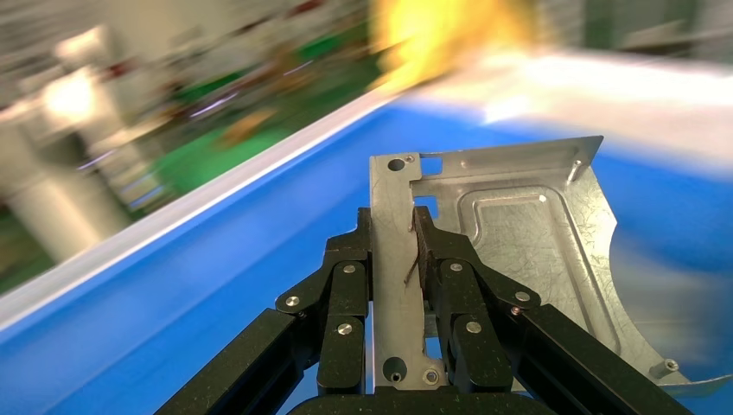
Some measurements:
* **the point at (341, 252) depth estimate (mm):** 130
* **the point at (341, 252) / the point at (391, 237) distance (mm):** 31
* **the point at (391, 237) depth (from camera) (mm):** 155
* **the point at (391, 225) depth (mm):** 159
